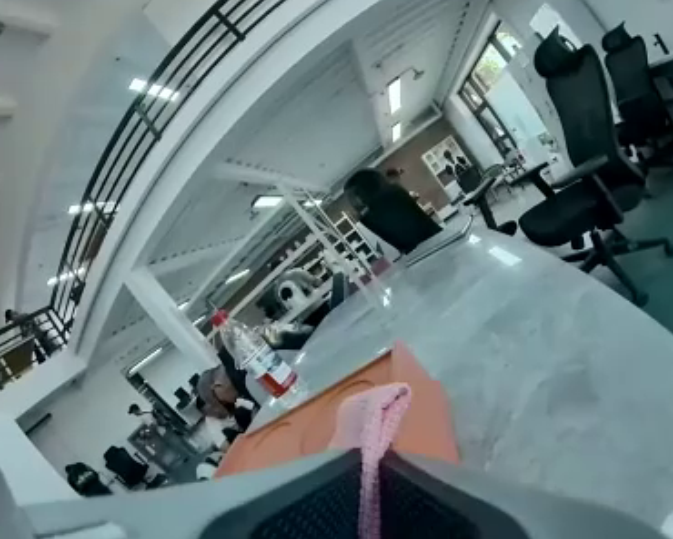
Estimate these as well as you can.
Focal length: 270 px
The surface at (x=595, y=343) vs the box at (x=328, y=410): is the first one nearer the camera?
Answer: yes
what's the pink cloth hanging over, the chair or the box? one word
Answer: box
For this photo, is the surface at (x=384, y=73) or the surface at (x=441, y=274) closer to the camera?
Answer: surface at (x=441, y=274)
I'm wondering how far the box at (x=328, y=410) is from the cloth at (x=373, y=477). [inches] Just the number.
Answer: 5.9
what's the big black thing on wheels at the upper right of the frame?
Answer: an office chair
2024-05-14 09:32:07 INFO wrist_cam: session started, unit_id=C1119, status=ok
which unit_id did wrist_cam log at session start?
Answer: The logged unit_id is C1119.
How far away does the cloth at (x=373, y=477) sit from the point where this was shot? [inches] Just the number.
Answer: 3.3
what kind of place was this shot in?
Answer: an open office or workshop
